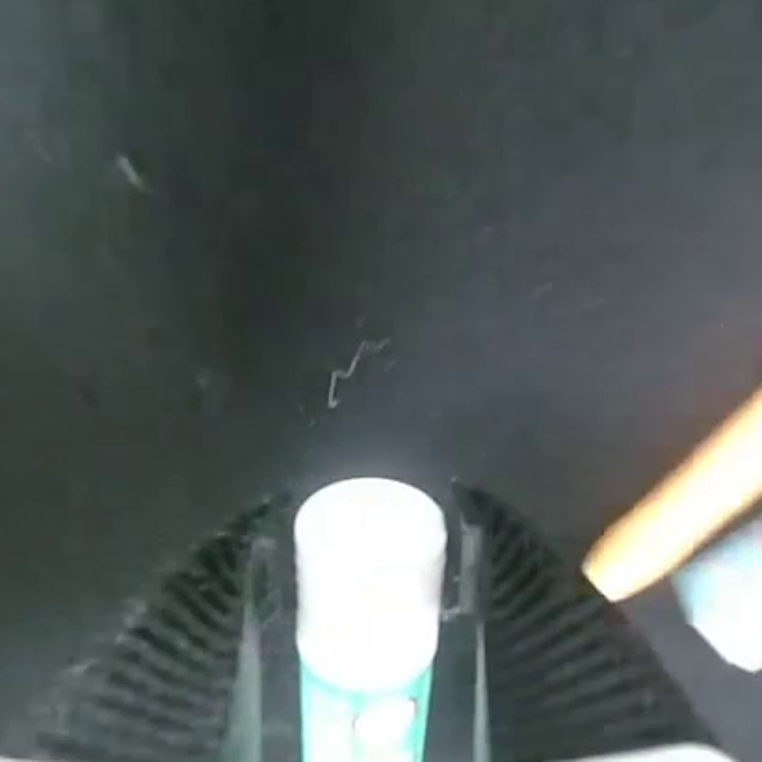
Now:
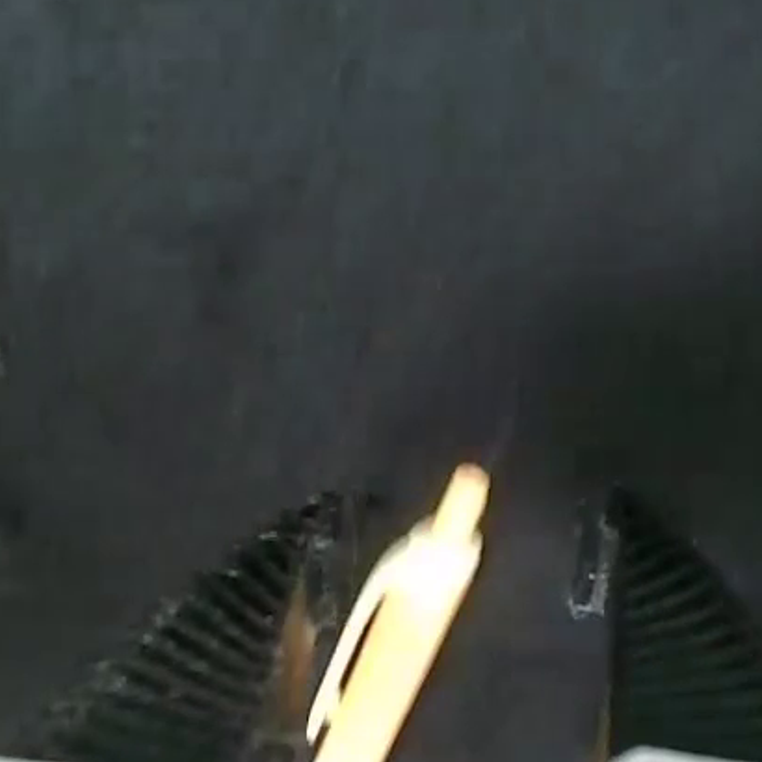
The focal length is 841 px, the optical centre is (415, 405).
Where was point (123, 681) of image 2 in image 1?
on the gripper
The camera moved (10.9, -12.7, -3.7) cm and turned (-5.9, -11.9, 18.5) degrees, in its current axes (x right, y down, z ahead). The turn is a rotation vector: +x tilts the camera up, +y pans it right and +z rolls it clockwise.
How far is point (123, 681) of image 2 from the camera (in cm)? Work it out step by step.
Same point in image 1: it moves with the camera, so can't triangulate
Depth by eye ≈ 9.1 cm
